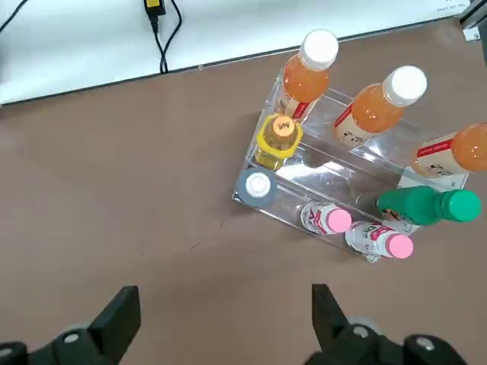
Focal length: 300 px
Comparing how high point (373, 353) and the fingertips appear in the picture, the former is lower.
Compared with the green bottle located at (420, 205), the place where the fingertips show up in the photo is lower.
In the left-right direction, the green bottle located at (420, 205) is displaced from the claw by 11.1 inches right.
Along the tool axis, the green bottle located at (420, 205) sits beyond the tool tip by 11.8 inches.
